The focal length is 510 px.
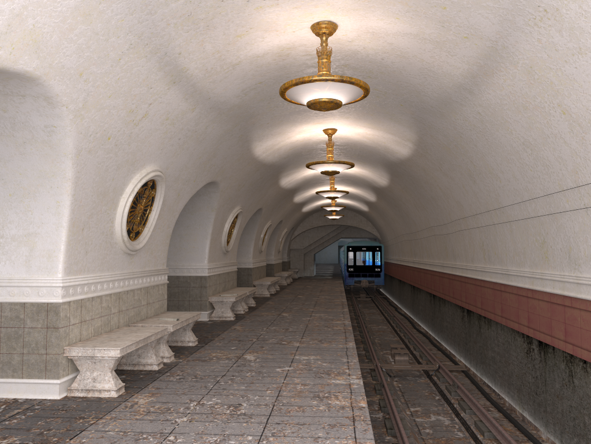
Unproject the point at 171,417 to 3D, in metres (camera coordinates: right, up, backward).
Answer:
(-1.12, -1.76, -4.62)

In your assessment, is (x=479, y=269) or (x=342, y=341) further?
(x=479, y=269)

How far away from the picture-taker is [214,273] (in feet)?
39.0

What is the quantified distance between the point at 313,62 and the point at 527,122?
2770 millimetres

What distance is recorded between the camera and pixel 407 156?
10968mm

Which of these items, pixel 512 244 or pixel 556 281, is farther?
pixel 512 244

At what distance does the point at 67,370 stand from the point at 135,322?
184 cm

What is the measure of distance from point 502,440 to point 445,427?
1.25 meters

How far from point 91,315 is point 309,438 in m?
3.15

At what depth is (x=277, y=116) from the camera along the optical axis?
8902 mm

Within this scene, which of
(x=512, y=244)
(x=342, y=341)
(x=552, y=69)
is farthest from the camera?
(x=342, y=341)

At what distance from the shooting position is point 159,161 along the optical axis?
275 inches

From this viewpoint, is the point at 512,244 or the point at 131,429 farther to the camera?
the point at 512,244

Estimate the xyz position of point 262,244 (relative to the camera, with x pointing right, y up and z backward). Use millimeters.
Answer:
(-1228, -837, -19271)

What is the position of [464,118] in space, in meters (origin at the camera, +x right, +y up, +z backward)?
(2.33, 1.43, -7.06)

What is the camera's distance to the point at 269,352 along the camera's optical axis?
7.60 metres

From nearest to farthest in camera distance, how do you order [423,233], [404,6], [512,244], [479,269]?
[404,6] < [512,244] < [479,269] < [423,233]

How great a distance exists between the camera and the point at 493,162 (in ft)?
24.2

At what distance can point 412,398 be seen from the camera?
9.23 m

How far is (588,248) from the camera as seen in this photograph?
5.51 metres

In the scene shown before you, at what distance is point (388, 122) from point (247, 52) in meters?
3.96

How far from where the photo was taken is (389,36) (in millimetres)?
5818

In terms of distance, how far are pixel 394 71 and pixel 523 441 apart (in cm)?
520
